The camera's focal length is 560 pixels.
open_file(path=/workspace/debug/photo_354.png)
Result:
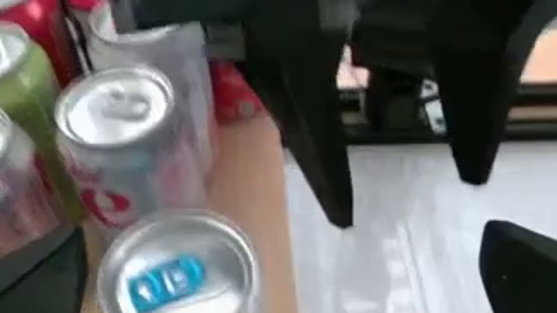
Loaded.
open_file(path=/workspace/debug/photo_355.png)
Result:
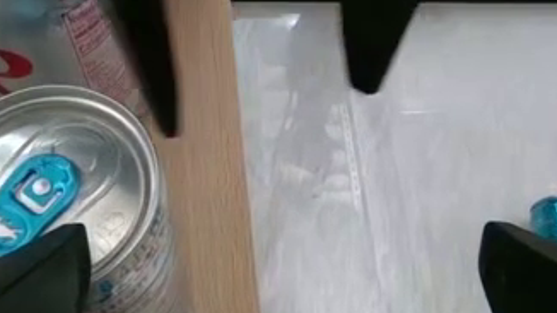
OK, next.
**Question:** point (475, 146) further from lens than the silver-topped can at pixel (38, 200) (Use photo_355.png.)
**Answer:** yes

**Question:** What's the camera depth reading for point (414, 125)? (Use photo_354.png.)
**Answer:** Approximately 581 millimetres.

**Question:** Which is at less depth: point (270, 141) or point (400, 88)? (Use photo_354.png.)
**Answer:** The closer one is point (270, 141).

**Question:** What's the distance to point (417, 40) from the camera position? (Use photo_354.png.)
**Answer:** Approximately 491 millimetres.

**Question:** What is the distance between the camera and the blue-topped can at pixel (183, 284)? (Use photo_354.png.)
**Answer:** The depth is 177 millimetres.

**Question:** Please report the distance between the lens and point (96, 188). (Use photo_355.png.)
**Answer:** Around 119 millimetres.

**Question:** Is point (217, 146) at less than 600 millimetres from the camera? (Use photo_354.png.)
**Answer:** yes

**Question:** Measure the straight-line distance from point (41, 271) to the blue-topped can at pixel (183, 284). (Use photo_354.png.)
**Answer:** Somewhere around 100 millimetres.

